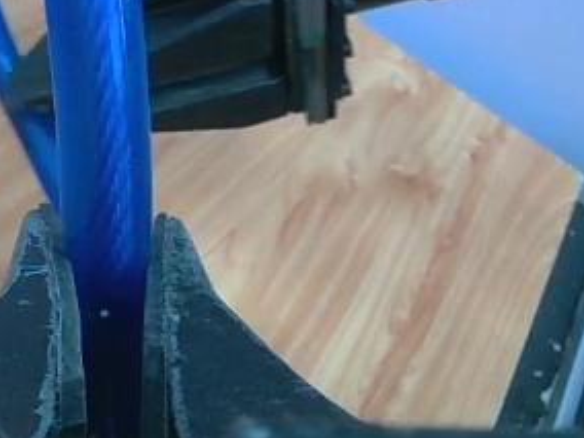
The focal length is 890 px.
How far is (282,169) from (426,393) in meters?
0.171

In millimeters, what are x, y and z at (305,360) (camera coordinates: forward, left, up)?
(517, -5, -78)

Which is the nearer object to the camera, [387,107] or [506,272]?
[506,272]

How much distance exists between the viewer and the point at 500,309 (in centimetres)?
63.0

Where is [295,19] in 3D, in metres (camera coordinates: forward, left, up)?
(0.242, 0.000, 0.054)

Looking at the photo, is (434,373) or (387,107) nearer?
(434,373)

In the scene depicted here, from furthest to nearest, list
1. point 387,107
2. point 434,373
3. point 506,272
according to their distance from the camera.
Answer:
point 387,107
point 506,272
point 434,373

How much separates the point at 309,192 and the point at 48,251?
499mm

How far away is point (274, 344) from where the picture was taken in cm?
51.5

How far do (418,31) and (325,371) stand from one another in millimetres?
396

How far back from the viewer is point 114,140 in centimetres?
10.7

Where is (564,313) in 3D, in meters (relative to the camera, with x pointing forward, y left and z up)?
(0.675, -0.185, -0.064)

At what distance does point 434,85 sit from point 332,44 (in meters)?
0.543

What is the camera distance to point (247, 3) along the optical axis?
0.232m

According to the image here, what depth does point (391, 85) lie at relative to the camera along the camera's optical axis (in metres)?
0.753

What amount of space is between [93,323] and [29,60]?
16.3 cm

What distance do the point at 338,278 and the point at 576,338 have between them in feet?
0.617

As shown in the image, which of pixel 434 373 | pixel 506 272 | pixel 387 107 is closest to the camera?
pixel 434 373

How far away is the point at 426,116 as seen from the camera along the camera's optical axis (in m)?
0.749

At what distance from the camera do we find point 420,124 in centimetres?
73.5

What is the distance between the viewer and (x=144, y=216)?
11.3cm

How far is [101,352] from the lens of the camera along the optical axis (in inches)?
3.50
